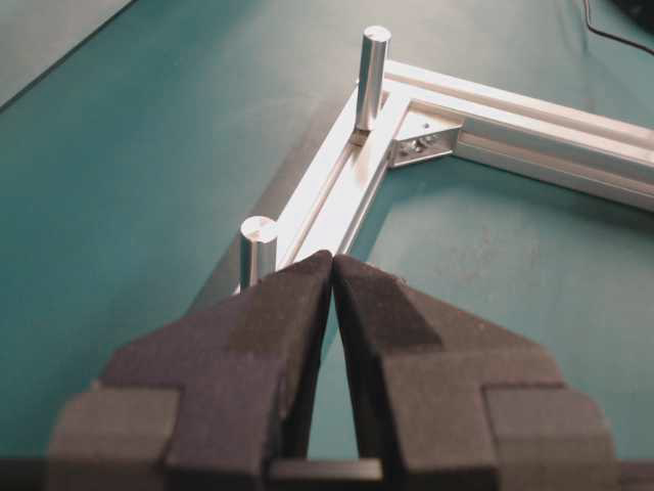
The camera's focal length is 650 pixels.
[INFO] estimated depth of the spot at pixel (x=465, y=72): 42.7 cm.
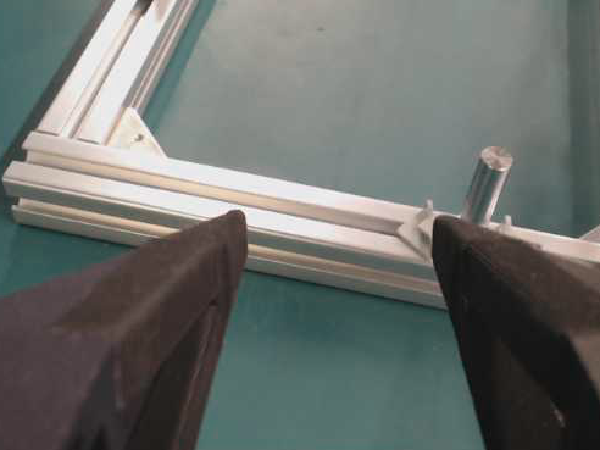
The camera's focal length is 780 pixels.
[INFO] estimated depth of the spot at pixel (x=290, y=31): 44.5 cm.
